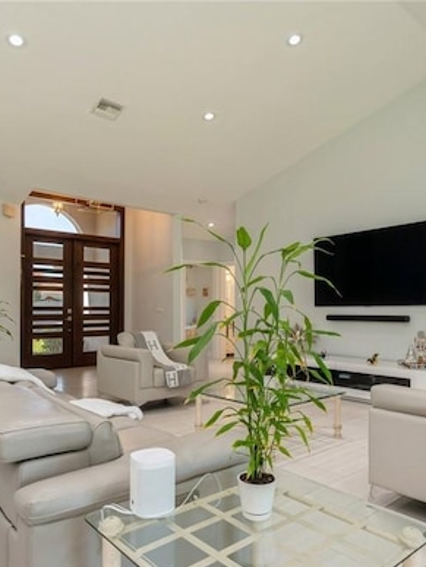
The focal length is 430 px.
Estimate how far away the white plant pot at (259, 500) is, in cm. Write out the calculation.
Edges: (241, 473), (264, 520)
Actual size ≈ 15.4 cm
Apparent size = √((264 - 241)² + (520 - 473)²) = 52 px
Depth = focal length · actual size / apparent size = 430 · 15.4 / 52 = 127.3 cm
